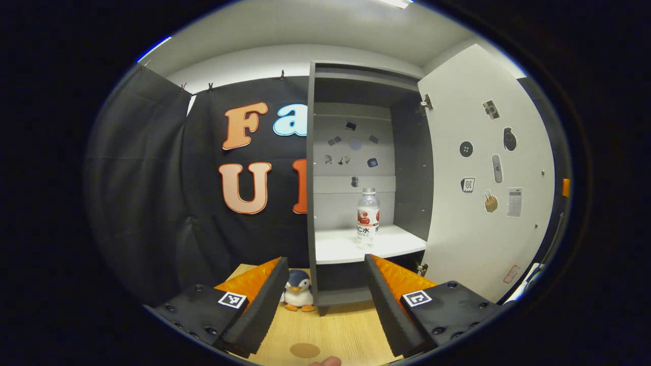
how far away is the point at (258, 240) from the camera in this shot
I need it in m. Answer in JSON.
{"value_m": 0.817}
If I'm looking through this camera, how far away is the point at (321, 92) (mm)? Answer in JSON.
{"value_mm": 501}
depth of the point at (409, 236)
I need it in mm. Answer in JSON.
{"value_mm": 496}
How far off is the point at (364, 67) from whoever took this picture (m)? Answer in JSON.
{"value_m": 0.366}
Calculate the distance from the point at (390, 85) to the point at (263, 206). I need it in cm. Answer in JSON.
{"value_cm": 83.4}
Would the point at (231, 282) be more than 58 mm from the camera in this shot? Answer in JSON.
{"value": true}
